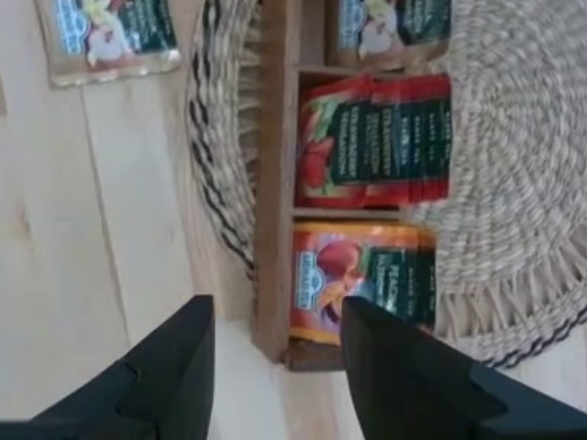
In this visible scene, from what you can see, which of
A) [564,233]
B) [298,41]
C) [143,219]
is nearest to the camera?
[298,41]

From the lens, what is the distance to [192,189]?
311 mm

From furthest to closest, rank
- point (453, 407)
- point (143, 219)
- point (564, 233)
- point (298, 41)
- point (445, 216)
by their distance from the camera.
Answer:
1. point (564, 233)
2. point (445, 216)
3. point (143, 219)
4. point (298, 41)
5. point (453, 407)

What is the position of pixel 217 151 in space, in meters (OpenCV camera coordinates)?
(-0.047, -0.042, 0.311)

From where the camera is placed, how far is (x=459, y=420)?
0.064 m

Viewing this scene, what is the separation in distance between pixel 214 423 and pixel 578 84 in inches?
13.81

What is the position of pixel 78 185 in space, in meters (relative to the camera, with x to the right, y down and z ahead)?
(-0.126, -0.020, 0.287)

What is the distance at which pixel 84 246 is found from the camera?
0.949ft

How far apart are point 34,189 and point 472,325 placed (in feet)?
0.999

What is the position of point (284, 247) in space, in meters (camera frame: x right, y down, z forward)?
(-0.006, 0.015, 0.281)

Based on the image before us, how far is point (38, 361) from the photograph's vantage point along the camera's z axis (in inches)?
11.08

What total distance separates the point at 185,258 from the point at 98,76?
0.119 metres

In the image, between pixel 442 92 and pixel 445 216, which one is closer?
pixel 442 92

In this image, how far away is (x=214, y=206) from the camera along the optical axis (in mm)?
312

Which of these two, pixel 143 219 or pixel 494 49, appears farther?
pixel 494 49

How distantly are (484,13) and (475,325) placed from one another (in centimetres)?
21.6

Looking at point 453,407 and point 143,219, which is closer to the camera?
point 453,407

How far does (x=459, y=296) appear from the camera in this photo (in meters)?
0.374

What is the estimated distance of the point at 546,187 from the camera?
39.5 centimetres

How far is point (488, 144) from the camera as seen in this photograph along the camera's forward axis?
377mm

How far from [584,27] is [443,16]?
18.1cm

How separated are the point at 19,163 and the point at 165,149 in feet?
0.275

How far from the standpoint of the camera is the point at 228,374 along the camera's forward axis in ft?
1.053
